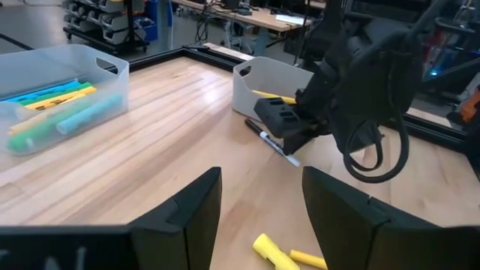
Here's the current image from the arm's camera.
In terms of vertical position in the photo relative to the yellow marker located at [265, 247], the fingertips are further up.
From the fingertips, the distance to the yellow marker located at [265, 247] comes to 16.7 centimeters.
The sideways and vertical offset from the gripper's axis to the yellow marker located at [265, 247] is 1.4 centimeters right and 13.4 centimeters down.
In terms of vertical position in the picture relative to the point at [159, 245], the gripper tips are further up.
